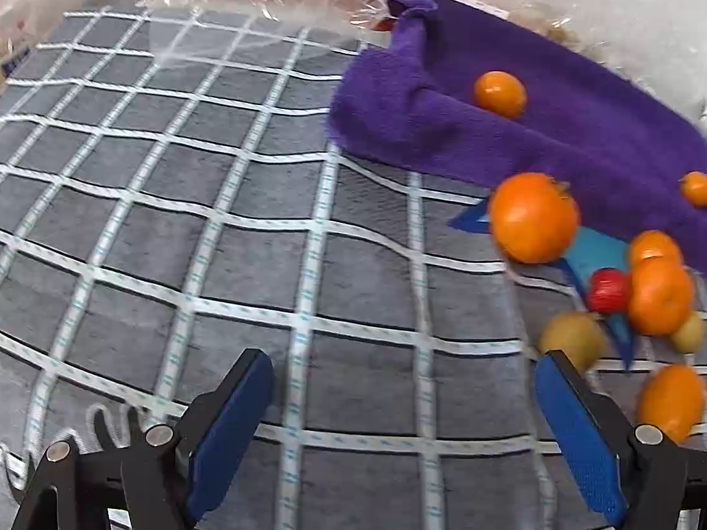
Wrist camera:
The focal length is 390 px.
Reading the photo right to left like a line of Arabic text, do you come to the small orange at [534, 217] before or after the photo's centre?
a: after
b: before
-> b
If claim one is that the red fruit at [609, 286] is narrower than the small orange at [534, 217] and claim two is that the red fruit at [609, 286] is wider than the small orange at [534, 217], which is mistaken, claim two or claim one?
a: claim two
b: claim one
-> a
